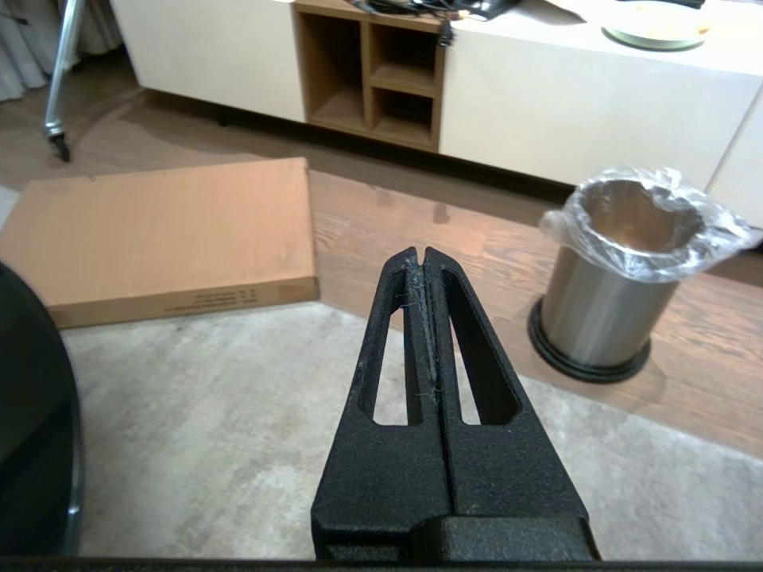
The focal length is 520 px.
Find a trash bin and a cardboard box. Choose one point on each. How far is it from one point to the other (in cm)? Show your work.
Trash bin: at (642, 231), depth: about 89.2 cm
Cardboard box: at (183, 241), depth: about 115.4 cm
Difference across the image: about 89.0 cm
Depth difference = 115.4 - 89.2 = 26.2 cm
Distance = sqrt(difference across the image^2 + depth difference^2) = sqrt(89.0^2 + 26.2^2) = 92.8 cm
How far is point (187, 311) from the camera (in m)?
1.09
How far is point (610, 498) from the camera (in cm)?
81.5
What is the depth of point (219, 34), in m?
1.34
